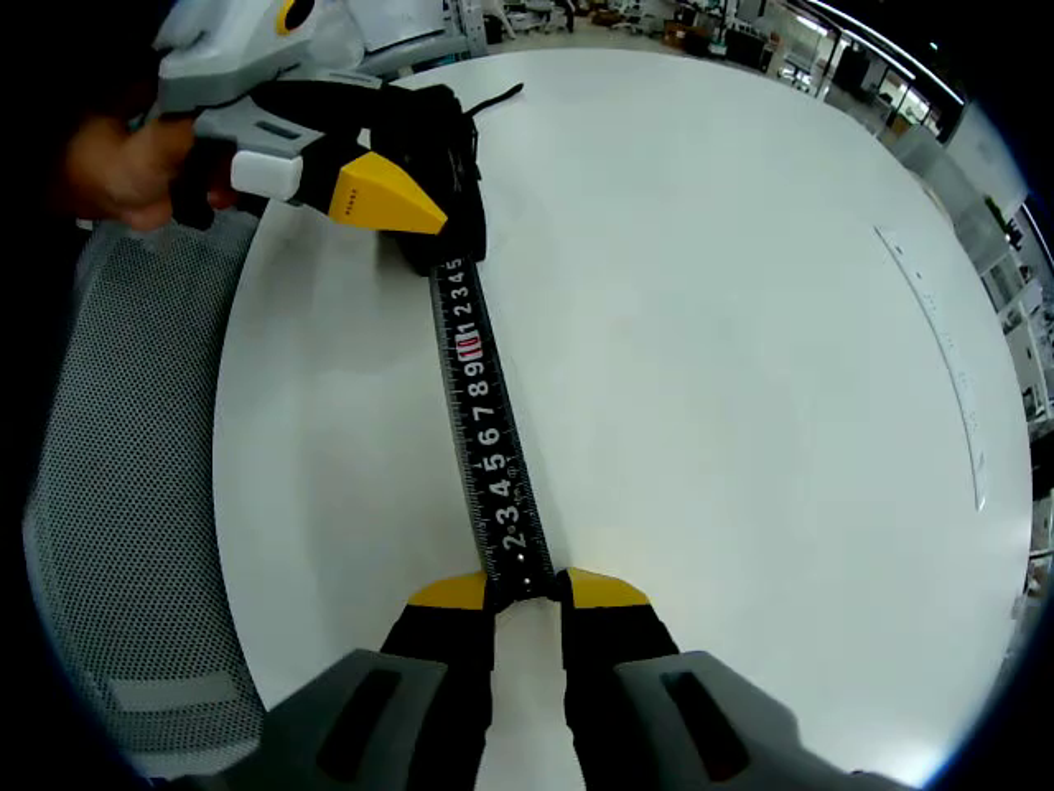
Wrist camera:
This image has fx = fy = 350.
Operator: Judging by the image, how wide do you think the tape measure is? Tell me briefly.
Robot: Approximately 2.2 cm.
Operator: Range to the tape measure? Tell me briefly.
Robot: Close to 11.8 cm.
